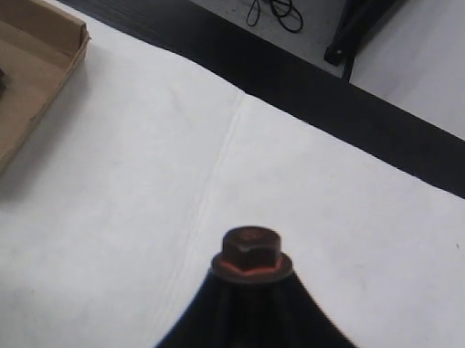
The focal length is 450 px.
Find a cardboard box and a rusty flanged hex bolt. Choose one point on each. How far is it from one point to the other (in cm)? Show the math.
Cardboard box: at (9, 28), depth ≈ 36.6 cm
Rusty flanged hex bolt: at (251, 247), depth ≈ 10.8 cm
Offset in the image plane ≈ 23.9 cm
Depth offset = 36.6 - 10.8 = 25.8 cm
Straight-line distance = sqrt(offset in the image plane^2 + depth offset^2) = sqrt(23.9^2 + 25.8^2) = 35.2 cm
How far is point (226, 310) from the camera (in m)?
0.09
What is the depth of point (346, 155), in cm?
44.1
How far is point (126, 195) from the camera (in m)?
0.35
